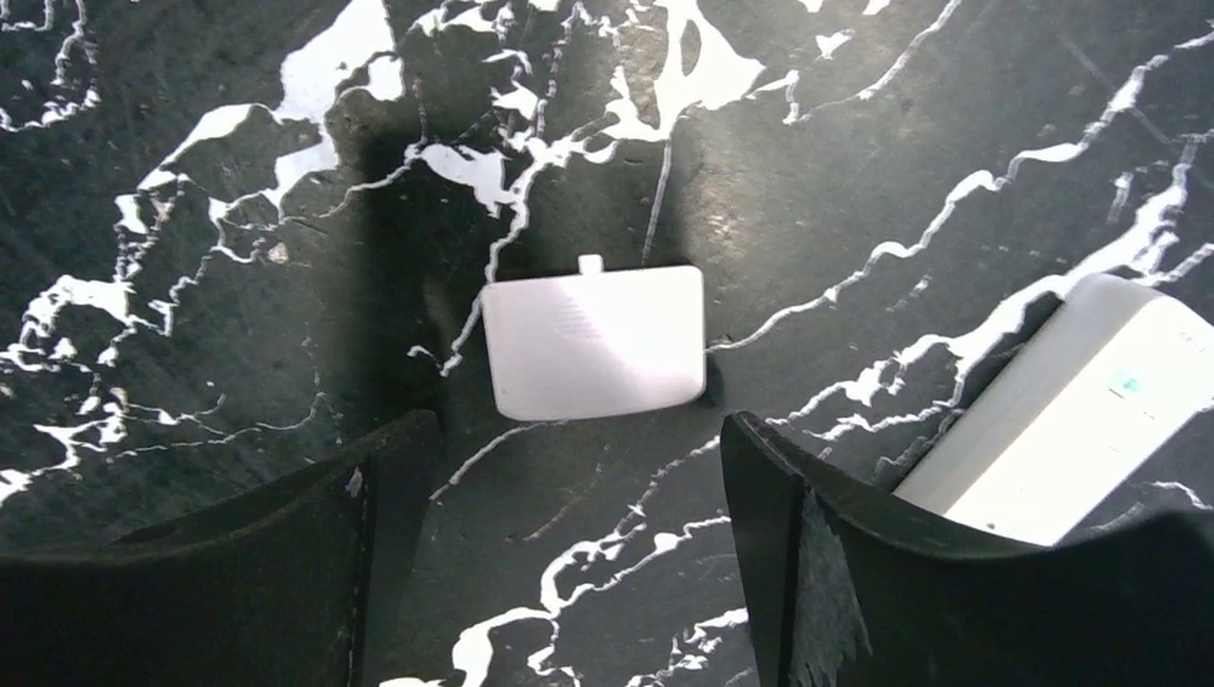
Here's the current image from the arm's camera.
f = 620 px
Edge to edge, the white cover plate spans 2 in.
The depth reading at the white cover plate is 6 in.
